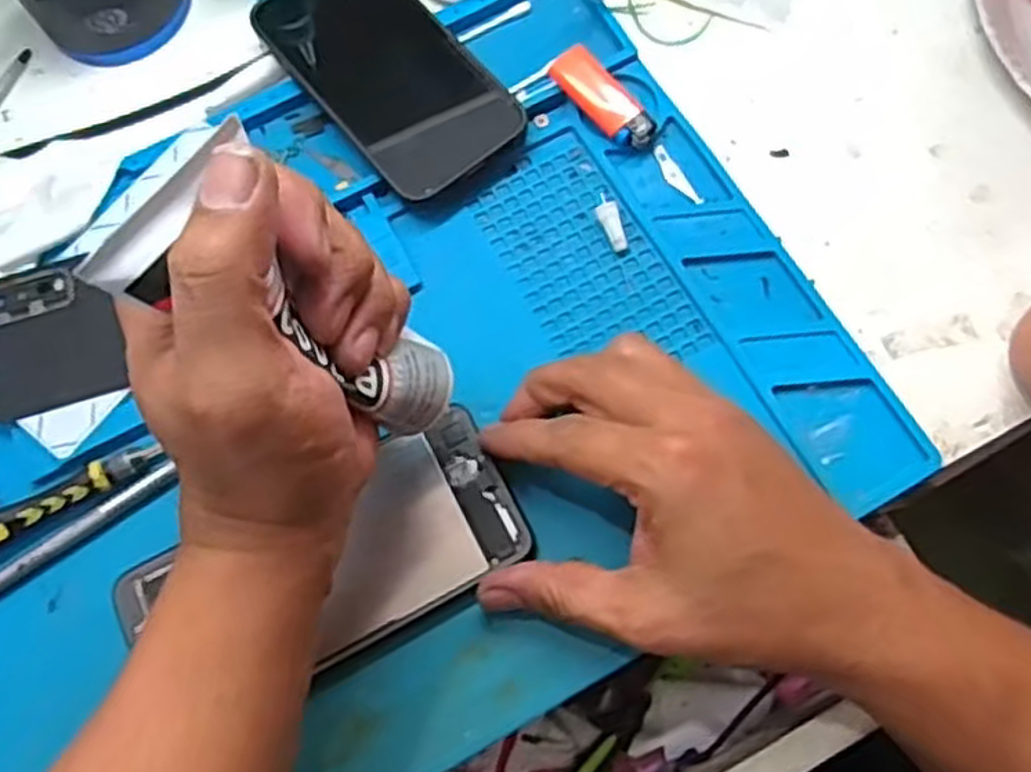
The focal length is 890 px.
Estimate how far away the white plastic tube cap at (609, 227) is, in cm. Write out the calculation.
Edge pixels: (603, 198), (623, 254)
Actual size ~ 2.7 cm
Size in pixels = sqrt((623 - 603)**2 + (254 - 198)**2) = 59 px
Depth = focal length * actual size / size in pixels = 890 * 2.7 / 59 = 40.7 cm
